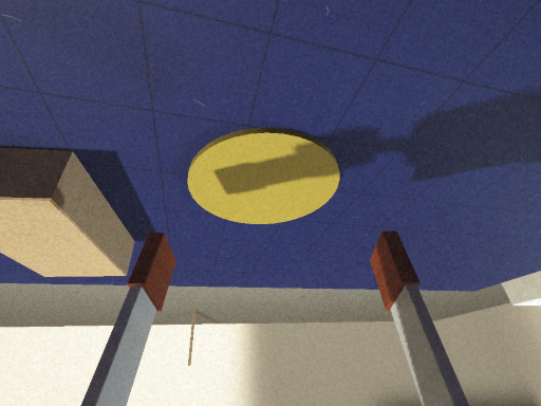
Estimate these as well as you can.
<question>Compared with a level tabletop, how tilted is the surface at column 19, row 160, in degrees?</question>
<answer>~90°</answer>
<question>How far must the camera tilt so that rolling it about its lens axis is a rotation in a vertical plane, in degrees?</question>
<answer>~32°</answer>
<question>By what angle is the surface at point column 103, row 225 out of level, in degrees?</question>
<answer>~90°</answer>
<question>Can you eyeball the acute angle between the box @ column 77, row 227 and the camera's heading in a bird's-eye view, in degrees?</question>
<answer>~9°</answer>
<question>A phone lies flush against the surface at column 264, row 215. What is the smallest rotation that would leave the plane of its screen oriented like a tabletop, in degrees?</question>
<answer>~0°</answer>
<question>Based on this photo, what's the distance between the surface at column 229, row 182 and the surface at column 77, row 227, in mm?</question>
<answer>~87mm</answer>
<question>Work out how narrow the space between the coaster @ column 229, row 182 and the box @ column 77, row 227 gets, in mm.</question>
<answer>~56mm</answer>
